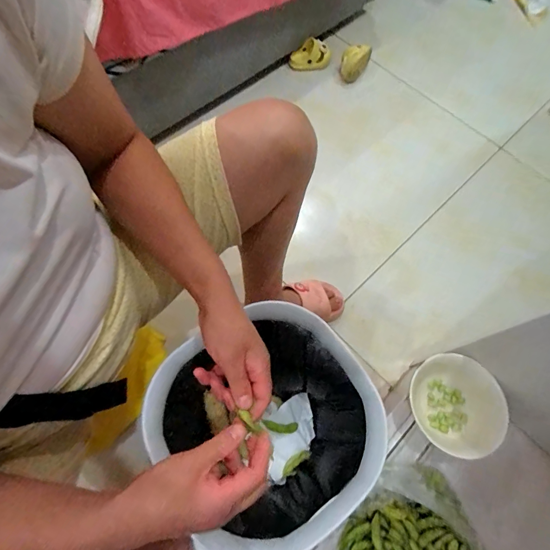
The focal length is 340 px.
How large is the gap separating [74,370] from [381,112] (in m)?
1.093

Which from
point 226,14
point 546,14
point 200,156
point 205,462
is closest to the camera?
point 205,462

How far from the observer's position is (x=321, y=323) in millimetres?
473

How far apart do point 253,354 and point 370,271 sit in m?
0.585

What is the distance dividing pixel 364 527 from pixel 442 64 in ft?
4.738

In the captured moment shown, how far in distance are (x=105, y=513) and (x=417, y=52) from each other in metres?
1.499

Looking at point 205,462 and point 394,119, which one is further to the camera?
point 394,119

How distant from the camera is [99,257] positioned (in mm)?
358

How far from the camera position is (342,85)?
3.675 ft

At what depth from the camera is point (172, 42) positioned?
0.716 meters

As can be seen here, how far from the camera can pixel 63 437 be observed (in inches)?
15.70

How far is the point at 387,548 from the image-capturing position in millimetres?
484

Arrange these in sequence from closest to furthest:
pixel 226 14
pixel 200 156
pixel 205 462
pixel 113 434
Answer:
pixel 205 462 < pixel 200 156 < pixel 113 434 < pixel 226 14

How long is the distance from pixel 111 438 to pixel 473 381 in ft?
2.166

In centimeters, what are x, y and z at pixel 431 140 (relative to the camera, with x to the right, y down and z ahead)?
(46.7, -40.1, 102.6)

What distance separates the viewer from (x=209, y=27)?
2.621 ft

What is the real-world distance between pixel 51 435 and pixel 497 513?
66.0cm

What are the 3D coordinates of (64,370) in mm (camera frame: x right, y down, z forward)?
(-201, 91, 329)

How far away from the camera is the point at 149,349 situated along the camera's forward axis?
0.710 metres

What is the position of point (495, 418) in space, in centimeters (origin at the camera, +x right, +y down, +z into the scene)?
(35.4, 22.9, 55.3)

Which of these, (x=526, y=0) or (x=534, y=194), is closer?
(x=534, y=194)

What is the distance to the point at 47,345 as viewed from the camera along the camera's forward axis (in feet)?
1.006

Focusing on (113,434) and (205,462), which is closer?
(205,462)
